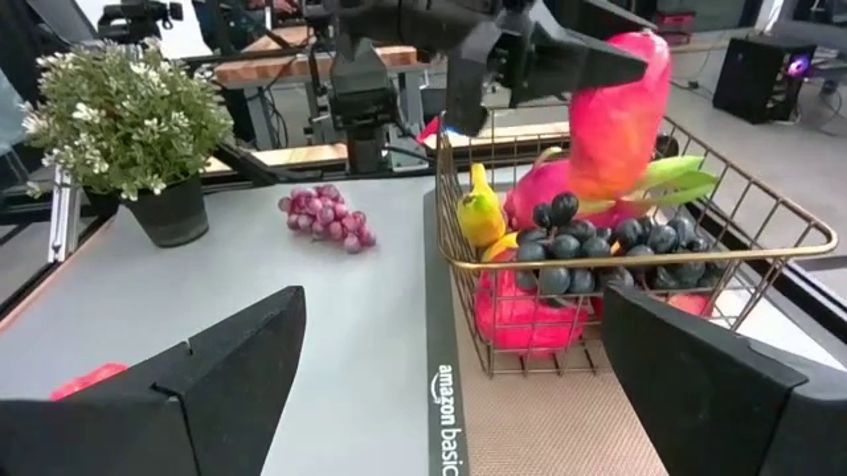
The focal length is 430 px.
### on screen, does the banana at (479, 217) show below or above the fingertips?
Above.

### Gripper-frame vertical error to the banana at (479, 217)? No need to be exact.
Down by 6 cm.

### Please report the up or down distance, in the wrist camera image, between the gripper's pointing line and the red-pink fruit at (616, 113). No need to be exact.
Up by 3 cm.

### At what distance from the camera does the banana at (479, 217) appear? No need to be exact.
35 cm.

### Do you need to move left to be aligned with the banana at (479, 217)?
No.

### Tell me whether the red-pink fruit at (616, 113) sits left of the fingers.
No.

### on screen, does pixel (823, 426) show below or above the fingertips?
Below.

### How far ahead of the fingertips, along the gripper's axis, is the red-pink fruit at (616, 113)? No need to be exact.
18 cm.

